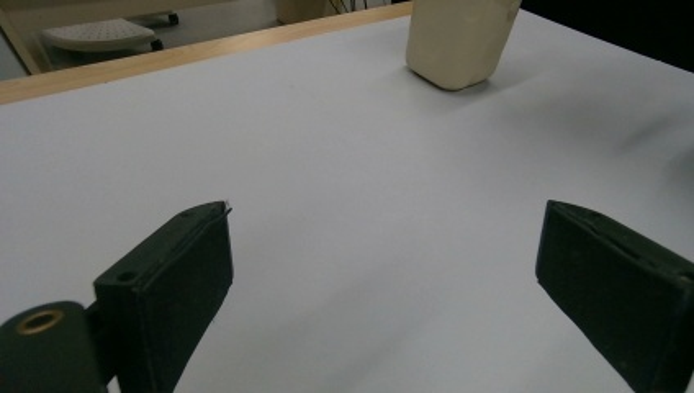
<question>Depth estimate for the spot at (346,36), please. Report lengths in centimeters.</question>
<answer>Approximately 45.5 cm</answer>
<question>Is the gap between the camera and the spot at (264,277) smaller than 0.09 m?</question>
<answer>Nope</answer>
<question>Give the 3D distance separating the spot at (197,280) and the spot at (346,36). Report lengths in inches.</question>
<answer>Approximately 17.3 in</answer>
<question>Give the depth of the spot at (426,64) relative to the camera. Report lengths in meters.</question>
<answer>Approximately 0.365 m</answer>
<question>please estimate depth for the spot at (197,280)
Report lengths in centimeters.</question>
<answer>Approximately 7.6 cm</answer>
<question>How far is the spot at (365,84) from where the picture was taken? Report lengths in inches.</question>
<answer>Approximately 14.7 in</answer>
